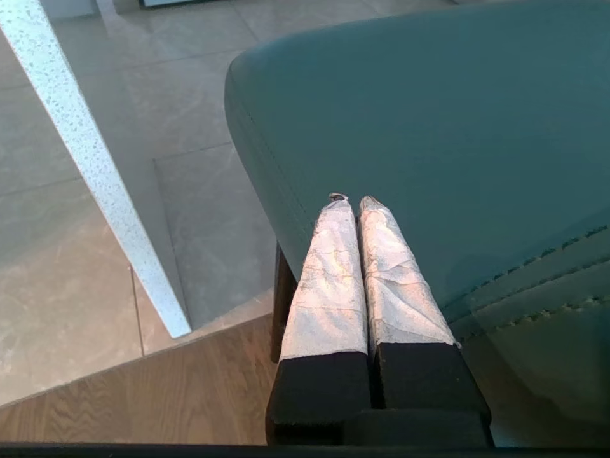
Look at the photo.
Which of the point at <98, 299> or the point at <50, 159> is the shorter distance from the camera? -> the point at <98, 299>
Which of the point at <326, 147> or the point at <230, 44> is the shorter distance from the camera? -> the point at <326, 147>
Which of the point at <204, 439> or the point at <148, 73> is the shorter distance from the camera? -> the point at <204, 439>
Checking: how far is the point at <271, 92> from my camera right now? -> 312 mm
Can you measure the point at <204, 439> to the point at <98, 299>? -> 400 mm
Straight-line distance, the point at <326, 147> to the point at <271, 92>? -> 77 mm
